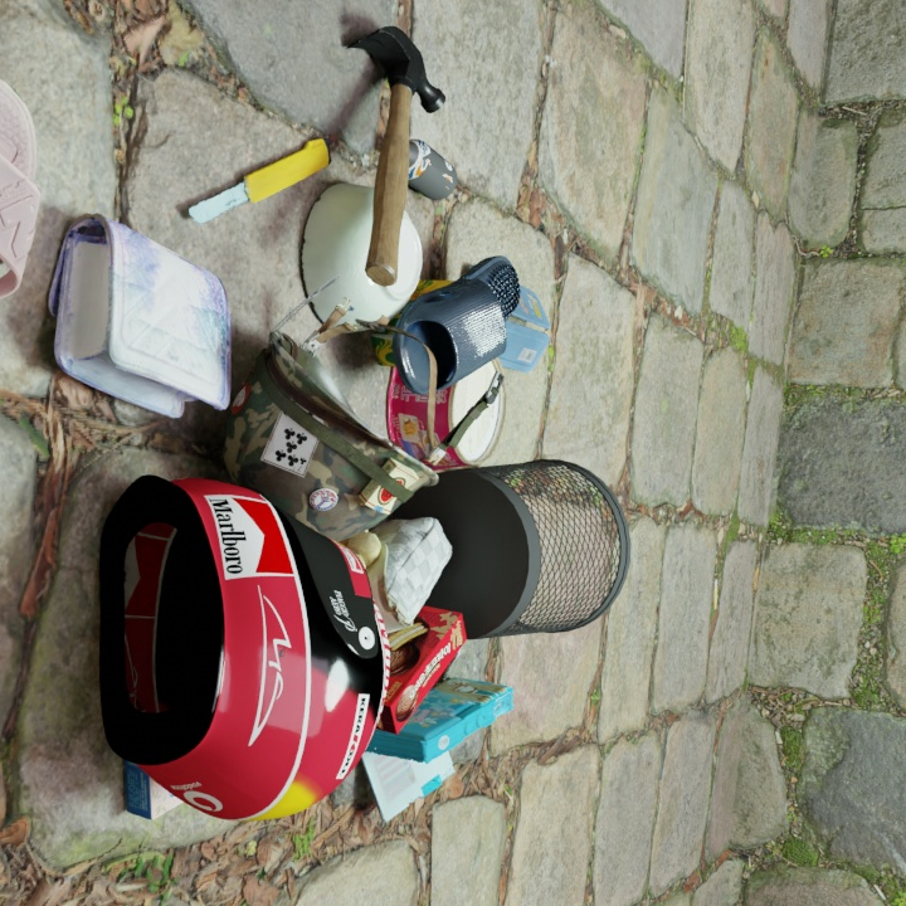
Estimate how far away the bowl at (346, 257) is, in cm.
117.7
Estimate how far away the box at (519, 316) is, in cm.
148.9
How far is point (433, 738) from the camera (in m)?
1.34
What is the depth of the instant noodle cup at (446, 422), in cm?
135.0
